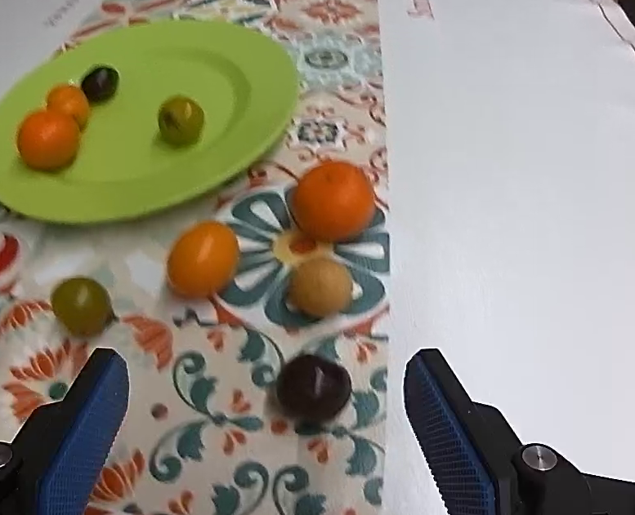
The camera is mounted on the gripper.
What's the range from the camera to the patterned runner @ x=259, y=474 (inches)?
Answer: 7.2 inches
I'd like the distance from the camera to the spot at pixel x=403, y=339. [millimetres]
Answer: 220 millimetres
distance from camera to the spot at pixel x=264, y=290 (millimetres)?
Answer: 235 millimetres
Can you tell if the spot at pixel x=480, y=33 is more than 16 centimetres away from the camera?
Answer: Yes
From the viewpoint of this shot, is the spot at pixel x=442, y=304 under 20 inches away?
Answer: Yes
